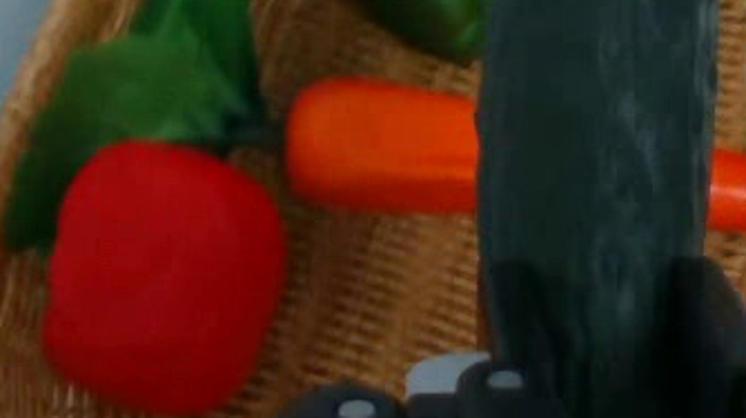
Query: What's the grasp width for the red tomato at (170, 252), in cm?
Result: 6.5 cm or so.
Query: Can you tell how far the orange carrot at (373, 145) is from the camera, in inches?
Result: I'd estimate 16.0 in.
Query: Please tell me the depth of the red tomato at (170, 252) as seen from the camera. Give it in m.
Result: The red tomato at (170, 252) sits about 0.372 m away.
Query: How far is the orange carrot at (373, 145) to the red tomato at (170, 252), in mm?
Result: Around 72 mm.
